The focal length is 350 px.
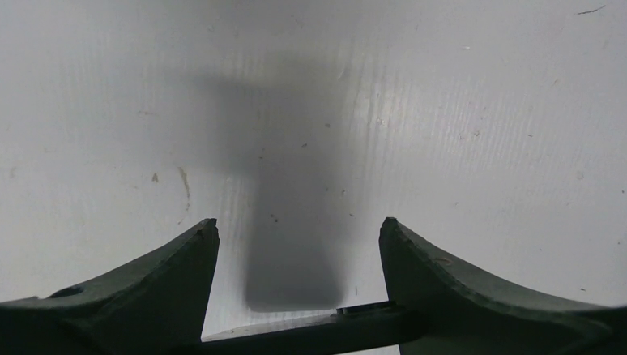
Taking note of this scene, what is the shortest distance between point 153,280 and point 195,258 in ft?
0.107

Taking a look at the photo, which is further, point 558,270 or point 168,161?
point 558,270

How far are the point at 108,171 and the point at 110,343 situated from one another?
0.154m

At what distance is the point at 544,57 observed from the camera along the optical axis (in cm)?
19.0

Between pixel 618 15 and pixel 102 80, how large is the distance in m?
0.270

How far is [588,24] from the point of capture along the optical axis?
18.6cm

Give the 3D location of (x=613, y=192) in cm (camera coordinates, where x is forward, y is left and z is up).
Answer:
(21.9, -18.5, -0.9)

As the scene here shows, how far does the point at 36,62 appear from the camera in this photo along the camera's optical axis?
17.3cm

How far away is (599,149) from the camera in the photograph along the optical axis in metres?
0.209

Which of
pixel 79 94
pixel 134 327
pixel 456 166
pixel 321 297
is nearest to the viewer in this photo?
pixel 134 327

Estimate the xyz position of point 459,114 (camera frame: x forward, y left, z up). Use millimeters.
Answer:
(197, -81, 35)

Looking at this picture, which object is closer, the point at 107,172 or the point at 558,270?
the point at 107,172

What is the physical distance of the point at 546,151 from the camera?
0.207m

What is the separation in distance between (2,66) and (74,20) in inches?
1.78

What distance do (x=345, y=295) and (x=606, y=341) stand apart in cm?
19.5

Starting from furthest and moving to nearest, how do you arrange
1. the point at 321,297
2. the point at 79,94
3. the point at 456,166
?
the point at 321,297 > the point at 456,166 > the point at 79,94

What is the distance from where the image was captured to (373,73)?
0.187 meters

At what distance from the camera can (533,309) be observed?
2.19 inches

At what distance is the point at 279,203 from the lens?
0.206 metres

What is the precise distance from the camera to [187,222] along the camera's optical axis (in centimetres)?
20.6

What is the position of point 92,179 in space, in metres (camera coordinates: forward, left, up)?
(0.194, 0.125, -0.001)

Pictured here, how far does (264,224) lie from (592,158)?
7.85 inches
